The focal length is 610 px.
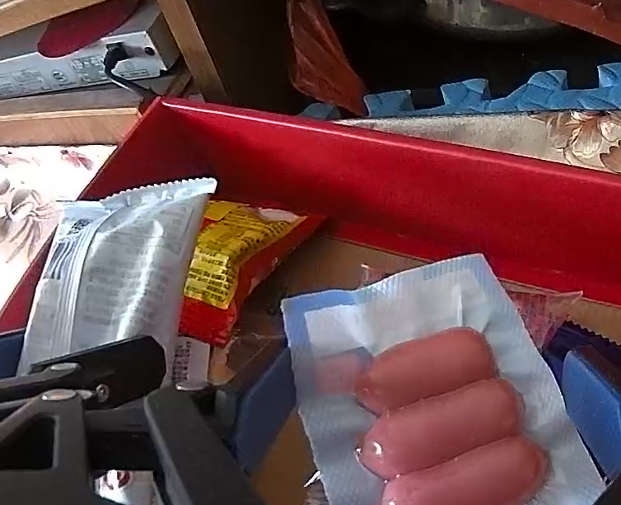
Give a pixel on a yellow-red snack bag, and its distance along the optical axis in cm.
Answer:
(233, 259), 25.1 cm

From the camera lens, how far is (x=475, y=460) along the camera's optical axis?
123 mm

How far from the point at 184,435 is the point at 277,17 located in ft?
1.13

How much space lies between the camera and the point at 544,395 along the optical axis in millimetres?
128

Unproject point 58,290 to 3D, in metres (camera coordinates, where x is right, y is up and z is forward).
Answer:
(-0.090, -0.014, 0.206)

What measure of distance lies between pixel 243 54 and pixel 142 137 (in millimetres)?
114

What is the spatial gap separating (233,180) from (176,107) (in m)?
0.05

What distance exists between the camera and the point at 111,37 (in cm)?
35.9

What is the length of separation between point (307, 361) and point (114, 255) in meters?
0.10

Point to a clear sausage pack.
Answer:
(447,416)

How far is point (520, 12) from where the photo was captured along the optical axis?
1.144 ft

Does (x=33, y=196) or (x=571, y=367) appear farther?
(x=33, y=196)

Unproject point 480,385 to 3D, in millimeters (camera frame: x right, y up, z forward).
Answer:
(37, -30, 131)

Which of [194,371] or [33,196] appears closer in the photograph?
[194,371]

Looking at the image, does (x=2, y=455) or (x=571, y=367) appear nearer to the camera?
(x=2, y=455)

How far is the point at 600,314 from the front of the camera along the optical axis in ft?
0.74

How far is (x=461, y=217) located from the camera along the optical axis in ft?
0.79

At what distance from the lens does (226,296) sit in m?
0.24

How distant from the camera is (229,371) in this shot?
0.750 feet

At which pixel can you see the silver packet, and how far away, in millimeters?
[109, 276], 207 millimeters
